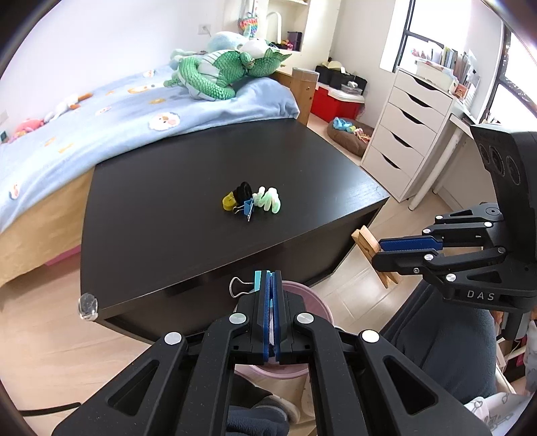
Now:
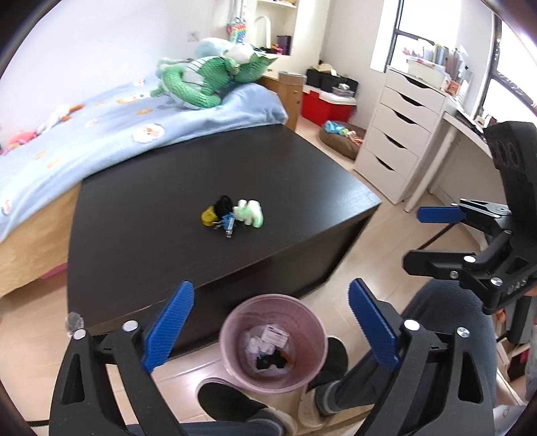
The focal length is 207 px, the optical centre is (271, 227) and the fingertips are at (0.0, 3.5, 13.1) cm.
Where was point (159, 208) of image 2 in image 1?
[178, 193]
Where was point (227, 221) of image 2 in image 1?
[247, 206]
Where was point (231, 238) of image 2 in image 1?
[249, 222]
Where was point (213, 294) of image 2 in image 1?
[228, 278]
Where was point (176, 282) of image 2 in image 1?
[195, 264]
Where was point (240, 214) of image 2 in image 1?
[259, 200]
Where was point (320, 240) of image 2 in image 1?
[330, 230]
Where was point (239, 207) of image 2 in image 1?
[259, 194]
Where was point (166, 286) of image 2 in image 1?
[185, 269]
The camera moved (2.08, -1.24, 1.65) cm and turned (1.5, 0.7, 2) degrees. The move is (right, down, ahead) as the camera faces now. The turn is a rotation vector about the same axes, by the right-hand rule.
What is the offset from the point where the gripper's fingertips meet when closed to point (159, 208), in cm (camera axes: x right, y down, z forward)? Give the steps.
Match in image 1: (178, 193)
Lens distortion: too large to triangulate
Depth ≈ 30.6 cm
Right of the camera ≈ -18.4 cm
Down from the camera ≈ -3.1 cm
Offset = (right, down, depth) - fingertips = (-18.4, -3.1, 30.6) - (0.0, 3.5, 13.1) = (-18.4, -6.6, 17.5) cm
Between the fingers? no
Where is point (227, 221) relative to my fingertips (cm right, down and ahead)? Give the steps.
Match in image 1: (247, 206)
Lens distortion: small
With the camera's turn undone = (247, 206) rotated by (-1.5, -0.7, -2) degrees = (244, 212)
Parallax in x = 244 - 227 = 17 px
Pixels from centre = 244 - 271 = -27 px
Depth = (focal length × move right - pixels from centre × move ahead) / parallax = (207 × 2.08 - (-27) × 1.65) / 17 = (430.56 - (-44.55)) / 17 = 475.11 / 17 = 27.9 cm
Right of the camera = (x - centre x) × depth / focal length = (227 - 271) × 27.9 / 207 = -5.9 cm
Down from the camera = (y - centre y) × depth / focal length = (221 - 227) × 27.9 / 207 = -0.8 cm
Offset = (right, down, depth) - fingertips = (-5.9, -0.8, 27.9) - (0.0, 3.5, 13.1) = (-5.9, -4.3, 14.8) cm
Between the fingers? no
